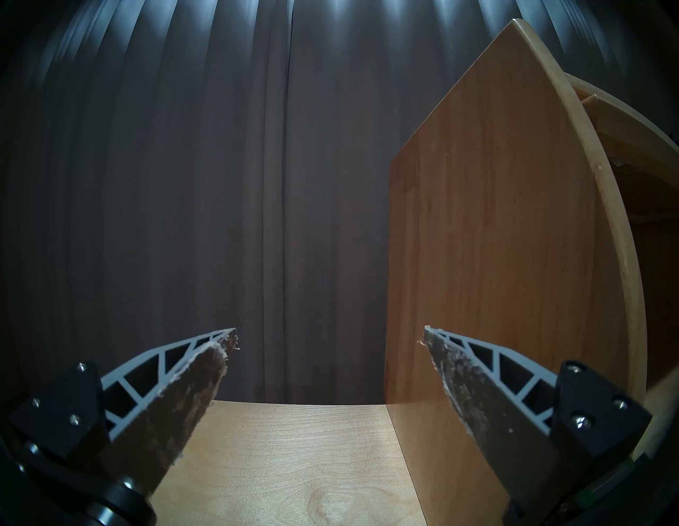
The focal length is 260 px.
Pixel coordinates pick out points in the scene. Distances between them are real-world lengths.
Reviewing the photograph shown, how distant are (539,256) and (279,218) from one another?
2.881 ft

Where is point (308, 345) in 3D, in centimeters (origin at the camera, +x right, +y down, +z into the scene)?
(-10.2, 31.2, 94.4)

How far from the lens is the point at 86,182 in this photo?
2.882ft

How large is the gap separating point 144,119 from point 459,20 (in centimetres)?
141.8

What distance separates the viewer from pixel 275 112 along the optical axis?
0.90 m

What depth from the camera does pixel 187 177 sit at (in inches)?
35.41

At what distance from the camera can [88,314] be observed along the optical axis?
0.90 m

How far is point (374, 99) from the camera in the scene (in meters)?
0.94

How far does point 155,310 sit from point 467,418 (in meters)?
1.12

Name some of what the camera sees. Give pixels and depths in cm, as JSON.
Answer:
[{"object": "dark curtain", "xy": [183, 183], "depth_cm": 90.0}]

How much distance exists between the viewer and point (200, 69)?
2.907 feet

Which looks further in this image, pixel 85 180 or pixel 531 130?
pixel 85 180

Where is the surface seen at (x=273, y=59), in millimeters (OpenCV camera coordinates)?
(-238, -777, 893)

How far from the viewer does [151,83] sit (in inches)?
34.68

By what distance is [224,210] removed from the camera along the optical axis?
911mm

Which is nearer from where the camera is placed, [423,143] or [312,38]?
[423,143]

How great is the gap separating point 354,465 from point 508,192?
33.0cm

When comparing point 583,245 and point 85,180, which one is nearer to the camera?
point 583,245
